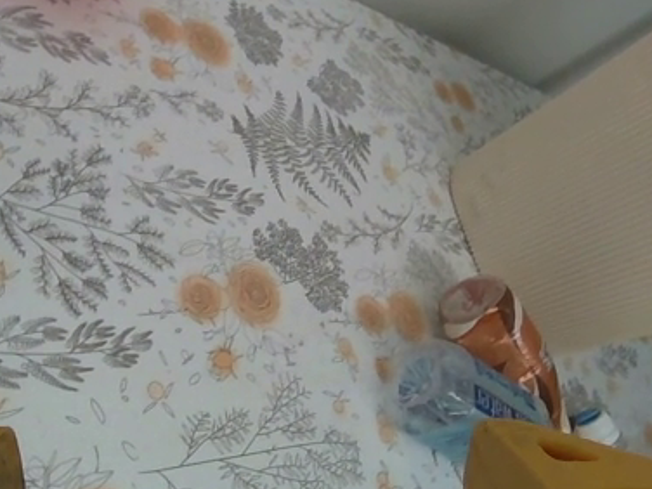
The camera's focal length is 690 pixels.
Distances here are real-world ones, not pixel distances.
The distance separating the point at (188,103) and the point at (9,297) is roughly 19.4 cm.
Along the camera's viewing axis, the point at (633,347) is 80.0 cm out.
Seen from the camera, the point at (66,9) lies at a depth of 40.4 cm.
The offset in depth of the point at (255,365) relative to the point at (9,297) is 9.4 cm.
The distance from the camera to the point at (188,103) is 45.0 cm.
